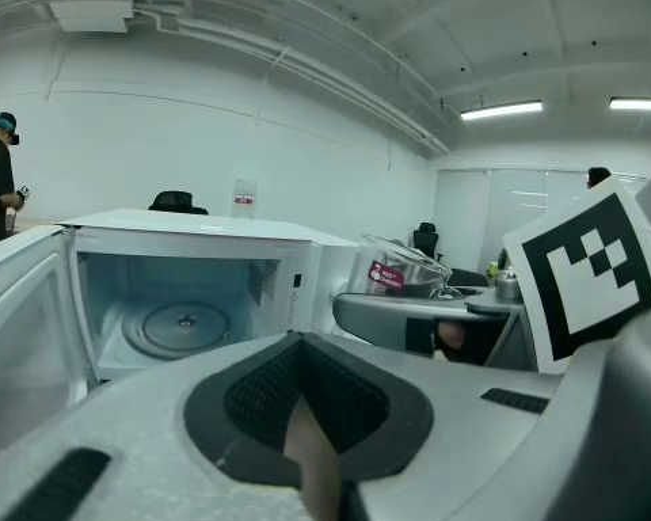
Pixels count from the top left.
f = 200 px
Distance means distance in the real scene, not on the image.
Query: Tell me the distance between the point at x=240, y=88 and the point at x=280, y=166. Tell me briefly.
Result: 3.6 ft
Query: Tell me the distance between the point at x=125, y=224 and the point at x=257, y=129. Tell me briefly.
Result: 8.1 ft
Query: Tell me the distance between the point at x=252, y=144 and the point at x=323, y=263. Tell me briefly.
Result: 7.9 ft
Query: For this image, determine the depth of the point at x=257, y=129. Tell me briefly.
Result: Maybe 6.8 ft.
